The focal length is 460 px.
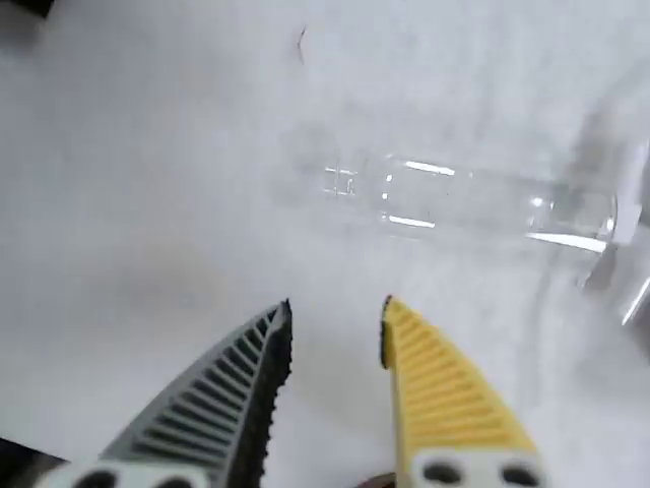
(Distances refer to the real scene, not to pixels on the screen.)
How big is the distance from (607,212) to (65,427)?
0.299m

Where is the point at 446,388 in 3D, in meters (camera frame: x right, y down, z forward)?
(0.025, 0.030, 0.097)

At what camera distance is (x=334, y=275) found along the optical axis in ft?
0.736

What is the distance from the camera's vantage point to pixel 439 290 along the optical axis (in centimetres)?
22.5

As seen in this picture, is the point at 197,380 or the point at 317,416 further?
the point at 317,416

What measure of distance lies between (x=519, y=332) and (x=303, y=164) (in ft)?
0.446

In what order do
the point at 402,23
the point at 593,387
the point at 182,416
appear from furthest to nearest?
1. the point at 593,387
2. the point at 402,23
3. the point at 182,416

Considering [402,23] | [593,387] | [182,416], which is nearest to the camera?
[182,416]

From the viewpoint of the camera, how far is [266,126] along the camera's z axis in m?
0.207

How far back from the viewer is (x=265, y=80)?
20.2 centimetres

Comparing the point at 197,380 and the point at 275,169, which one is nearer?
the point at 197,380

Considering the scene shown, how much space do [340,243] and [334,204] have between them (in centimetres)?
1.9

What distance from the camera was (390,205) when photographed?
215 millimetres

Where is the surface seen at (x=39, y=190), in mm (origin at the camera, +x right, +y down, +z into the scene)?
(-135, -25, 217)

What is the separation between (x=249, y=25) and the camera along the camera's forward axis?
19.7cm

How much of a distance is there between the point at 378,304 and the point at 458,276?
1.63 inches

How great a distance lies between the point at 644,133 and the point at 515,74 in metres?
0.065

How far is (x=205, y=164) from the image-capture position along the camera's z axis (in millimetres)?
212

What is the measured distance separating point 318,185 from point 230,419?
0.139 metres

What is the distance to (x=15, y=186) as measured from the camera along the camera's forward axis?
0.711 feet

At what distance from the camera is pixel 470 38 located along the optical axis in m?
0.196

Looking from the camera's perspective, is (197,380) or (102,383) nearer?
(197,380)

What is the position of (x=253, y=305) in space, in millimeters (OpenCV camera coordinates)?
(-36, 31, 230)
